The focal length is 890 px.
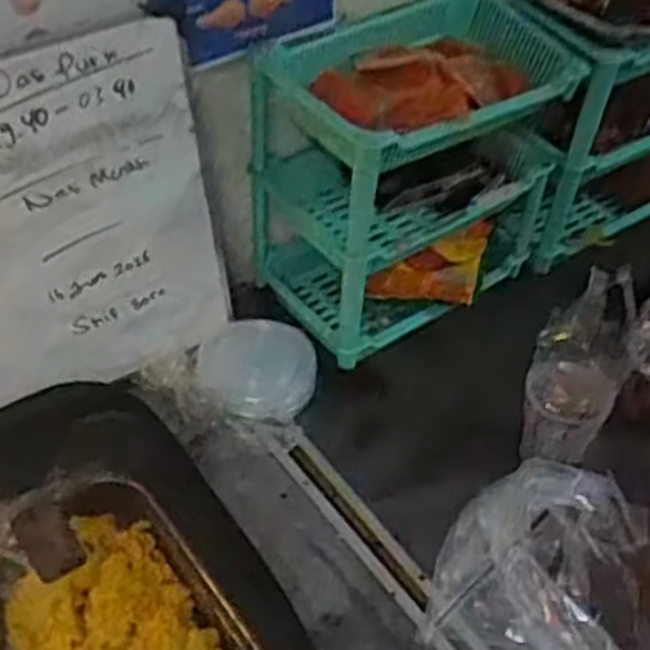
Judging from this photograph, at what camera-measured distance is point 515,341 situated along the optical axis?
3.681ft

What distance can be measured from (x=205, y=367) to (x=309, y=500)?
215 mm

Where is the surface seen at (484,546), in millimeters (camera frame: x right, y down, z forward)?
(158, 219, 863)

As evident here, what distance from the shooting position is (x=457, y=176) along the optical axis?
106.4 centimetres

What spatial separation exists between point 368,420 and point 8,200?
0.463 m

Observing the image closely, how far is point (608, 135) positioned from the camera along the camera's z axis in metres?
1.092

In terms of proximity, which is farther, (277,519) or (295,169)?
(295,169)

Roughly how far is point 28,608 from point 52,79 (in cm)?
47.4

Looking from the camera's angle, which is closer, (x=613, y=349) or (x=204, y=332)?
(x=613, y=349)

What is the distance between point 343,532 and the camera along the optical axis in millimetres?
907

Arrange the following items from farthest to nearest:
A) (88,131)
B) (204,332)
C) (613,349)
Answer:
1. (204,332)
2. (613,349)
3. (88,131)

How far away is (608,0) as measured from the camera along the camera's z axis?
3.387ft

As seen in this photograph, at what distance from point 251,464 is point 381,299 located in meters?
0.287

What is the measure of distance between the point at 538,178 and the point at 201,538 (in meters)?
0.572

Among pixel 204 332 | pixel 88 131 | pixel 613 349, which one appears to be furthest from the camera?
pixel 204 332

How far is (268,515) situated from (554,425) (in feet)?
1.014

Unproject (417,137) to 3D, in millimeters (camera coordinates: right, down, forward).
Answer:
(87, -174, 858)

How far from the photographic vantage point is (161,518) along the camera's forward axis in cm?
86.1

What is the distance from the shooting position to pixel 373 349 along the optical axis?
1067 millimetres

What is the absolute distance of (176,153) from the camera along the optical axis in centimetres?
91.5

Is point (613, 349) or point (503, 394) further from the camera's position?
point (503, 394)

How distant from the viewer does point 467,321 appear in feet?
3.608

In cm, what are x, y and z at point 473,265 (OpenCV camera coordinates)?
(17.5, -6.9, 106.8)
